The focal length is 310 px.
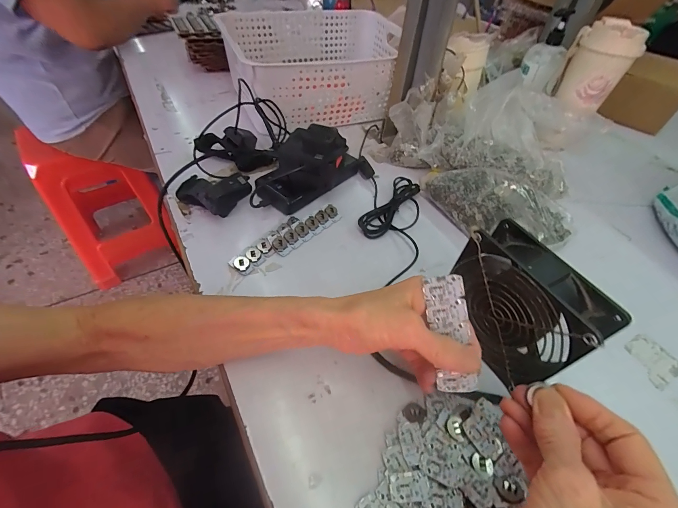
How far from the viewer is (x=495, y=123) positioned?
0.462 m

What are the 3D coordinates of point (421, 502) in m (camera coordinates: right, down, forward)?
(0.060, 0.180, 0.228)

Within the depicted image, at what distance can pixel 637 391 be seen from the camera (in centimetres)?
31.6

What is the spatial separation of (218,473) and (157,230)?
1.000 metres

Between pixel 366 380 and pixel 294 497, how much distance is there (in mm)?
104

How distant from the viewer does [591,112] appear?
0.555m

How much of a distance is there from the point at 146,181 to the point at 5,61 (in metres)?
0.409

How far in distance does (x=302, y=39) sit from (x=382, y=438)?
2.546ft

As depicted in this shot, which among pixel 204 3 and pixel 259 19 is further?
pixel 204 3

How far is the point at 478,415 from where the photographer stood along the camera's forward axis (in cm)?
27.0

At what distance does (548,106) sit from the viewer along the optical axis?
1.550 feet

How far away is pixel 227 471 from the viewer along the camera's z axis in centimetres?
42.5

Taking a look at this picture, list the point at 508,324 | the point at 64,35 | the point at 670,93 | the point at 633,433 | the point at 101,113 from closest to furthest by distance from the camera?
the point at 633,433, the point at 508,324, the point at 670,93, the point at 64,35, the point at 101,113

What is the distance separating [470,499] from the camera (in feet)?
0.747

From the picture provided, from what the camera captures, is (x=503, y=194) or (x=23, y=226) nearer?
(x=503, y=194)

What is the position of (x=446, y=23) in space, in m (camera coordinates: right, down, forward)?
(0.153, -0.330, 0.450)

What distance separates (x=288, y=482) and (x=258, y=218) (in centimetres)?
29.8

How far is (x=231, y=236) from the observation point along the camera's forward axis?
40.3 centimetres

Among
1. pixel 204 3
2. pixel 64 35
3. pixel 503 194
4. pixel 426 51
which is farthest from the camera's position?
pixel 204 3

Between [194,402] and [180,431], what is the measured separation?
0.038 meters

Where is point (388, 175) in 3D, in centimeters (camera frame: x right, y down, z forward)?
(8.1, -12.9, 51.8)

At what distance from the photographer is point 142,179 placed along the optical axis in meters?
1.061

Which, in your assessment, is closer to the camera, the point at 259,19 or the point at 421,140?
the point at 421,140
